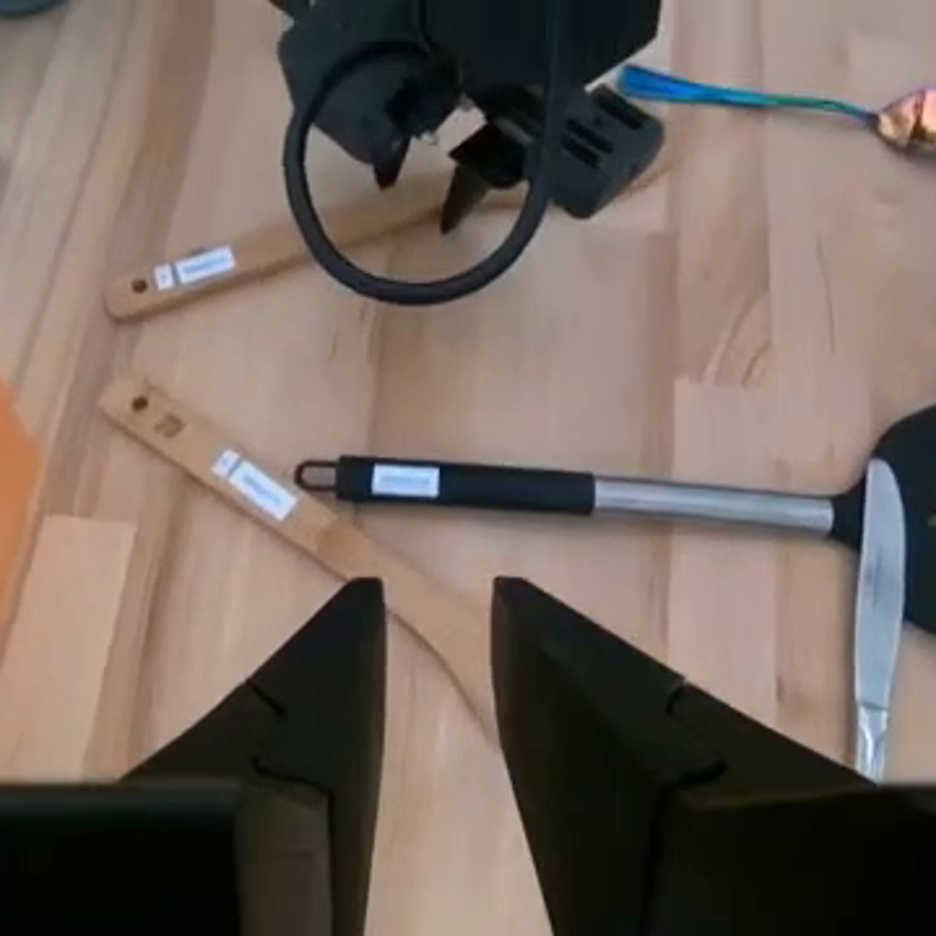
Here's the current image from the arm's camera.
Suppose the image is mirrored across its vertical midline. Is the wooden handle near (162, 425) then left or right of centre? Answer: Right
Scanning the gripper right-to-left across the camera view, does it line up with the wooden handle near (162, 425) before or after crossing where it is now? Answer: After
